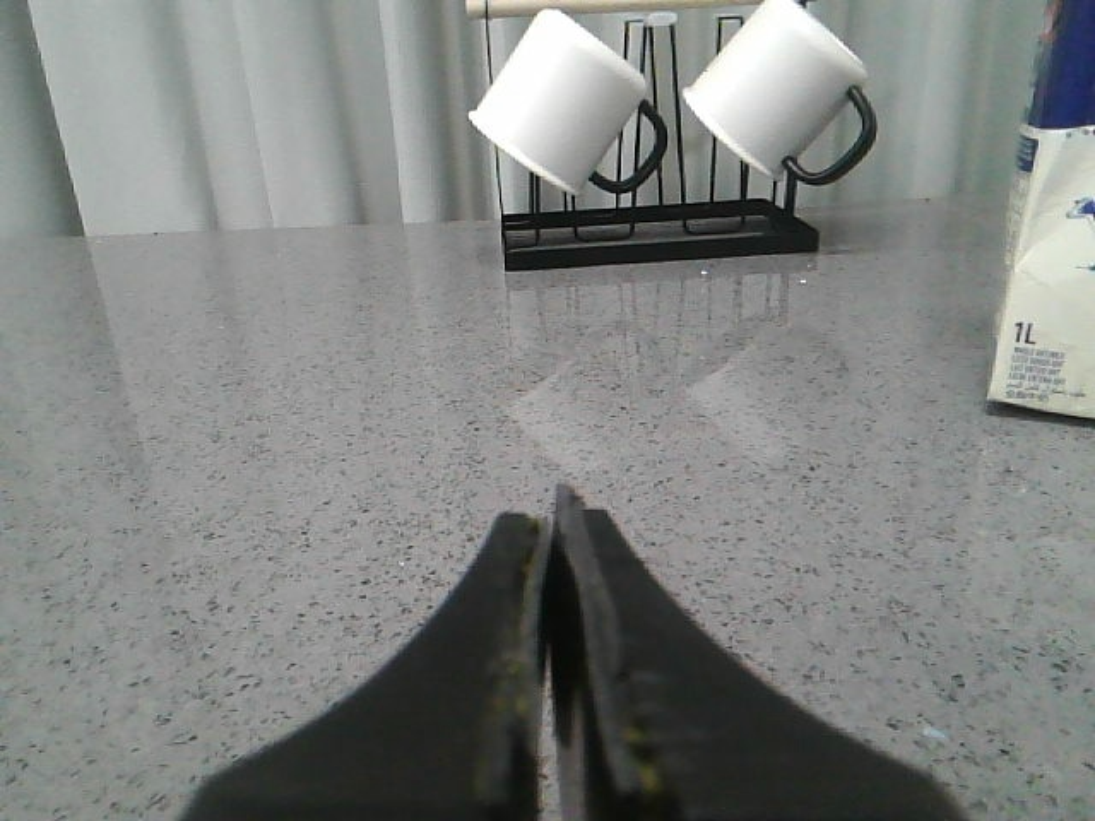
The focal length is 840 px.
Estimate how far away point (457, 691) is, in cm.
7.1
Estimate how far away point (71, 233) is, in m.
0.76
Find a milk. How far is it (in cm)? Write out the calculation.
Pixel: (1047, 257)
Endpoints: (1041, 45), (1041, 411)
Size in the image = 411 - 45 = 366 px
Real size ≈ 13.8 cm
Depth = focal length * real size / size in the image = 840 * 13.8 / 366 = 31.7 cm
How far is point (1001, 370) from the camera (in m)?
0.34
